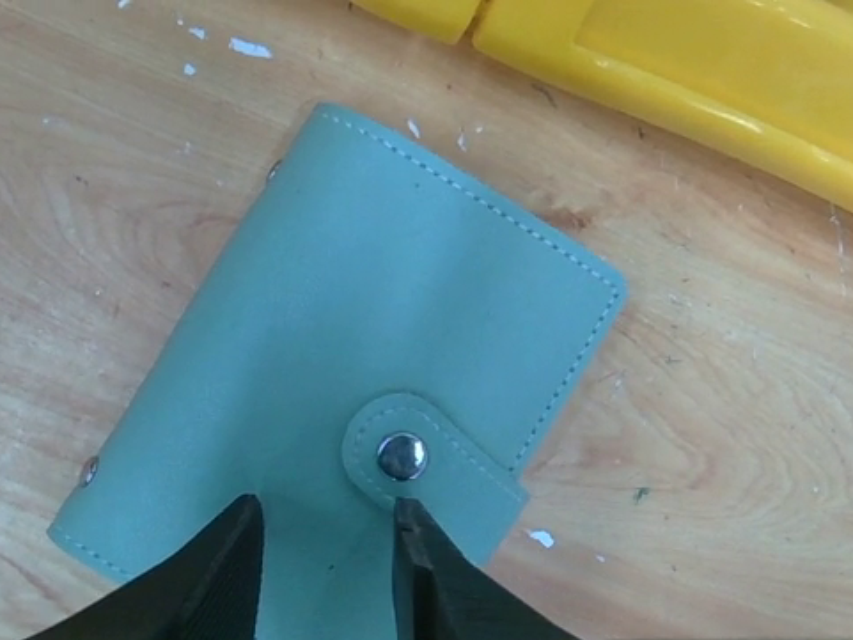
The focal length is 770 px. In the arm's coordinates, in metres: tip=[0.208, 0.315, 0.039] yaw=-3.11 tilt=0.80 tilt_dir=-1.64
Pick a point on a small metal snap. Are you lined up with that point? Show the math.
Small metal snap: pixel (401, 451)
Spot straight below the gripper: (328, 517)
Gap right in the image ≈ 0.014 m
Gap up in the image ≈ 0.014 m
Image right, in the arm's axes = (cos(yaw), sin(yaw)) = (cos(-3.11), sin(-3.11)) = (-1.000, -0.032)
Image up, in the arm's axes = (-sin(yaw), cos(yaw)) = (0.032, -1.000)
Move = gap right × image right + gap up × image up = 0.014 × (-1.000, -0.032) + 0.014 × (0.032, -1.000) = (-0.014, -0.014) m
Goal = tip + move = (0.208, 0.315) + (-0.014, -0.014) = (0.194, 0.301) m
Length of the move = √((-0.014)² + (-0.014)²) = 0.01980 m
Lined up (within 0.02 m)? 0.01980 < 0.02, so yes
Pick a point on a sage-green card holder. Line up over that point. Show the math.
Sage-green card holder: pixel (401, 314)
Spot straight below the gripper: (328, 517)
Gap right in the image ≈ 0.015 m
Gap up in the image ≈ 0.040 m
Image right, in the arm's axes = (cos(yaw), sin(yaw)) = (cos(-3.11), sin(-3.11)) = (-1.000, -0.032)
Image up, in the arm's axes = (-sin(yaw), cos(yaw)) = (0.032, -1.000)
Move = gap right × image right + gap up × image up = 0.015 × (-1.000, -0.032) + 0.040 × (0.032, -1.000) = (-0.014, -0.040) m
Goal = tip + move = (0.208, 0.315) + (-0.014, -0.040) = (0.194, 0.275) m
Length of the move = √((-0.014)² + (-0.040)²) = 0.042 m
Already lined up (within 0.02 m)? 0.042 ≥ 0.02, so no
